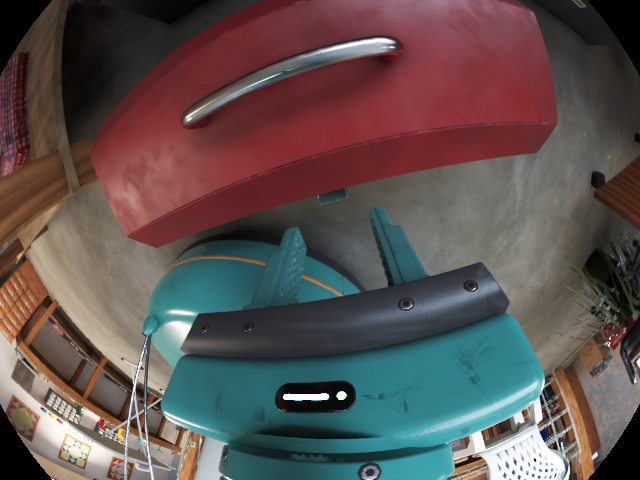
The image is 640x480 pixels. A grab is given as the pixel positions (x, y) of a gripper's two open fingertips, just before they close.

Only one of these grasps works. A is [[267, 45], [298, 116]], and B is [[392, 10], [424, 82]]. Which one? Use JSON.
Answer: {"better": "A", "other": "slips"}

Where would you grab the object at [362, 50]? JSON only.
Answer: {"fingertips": [[278, 54], [295, 102]]}

